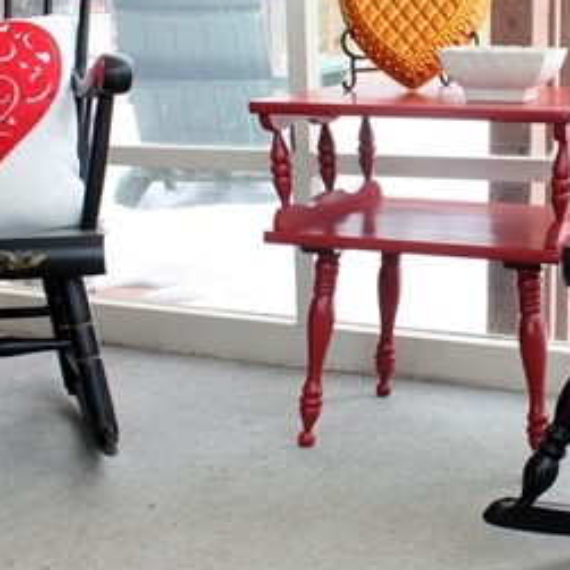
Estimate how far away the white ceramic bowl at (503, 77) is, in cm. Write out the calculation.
Opposite edges: (438, 59), (565, 62)
Physical span ~ 19.4 cm
Span in pixels = sqrt((565 - 438)**2 + (62 - 59)**2) = 127 px
Focal length ~ 1380 px
Distance = focal length * physical span / span in pixels = 1380 * 19.4 / 127 = 210.8 cm
